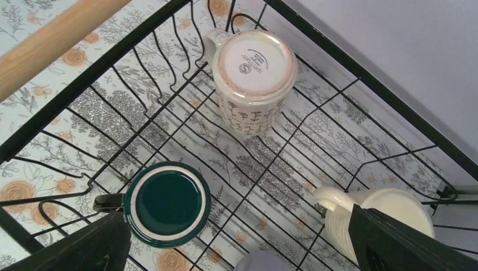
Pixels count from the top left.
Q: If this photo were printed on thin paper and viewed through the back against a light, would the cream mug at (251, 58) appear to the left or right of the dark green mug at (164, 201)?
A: left
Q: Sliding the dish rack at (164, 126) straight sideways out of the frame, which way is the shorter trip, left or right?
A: left
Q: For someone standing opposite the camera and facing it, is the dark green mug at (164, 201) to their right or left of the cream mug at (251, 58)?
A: right
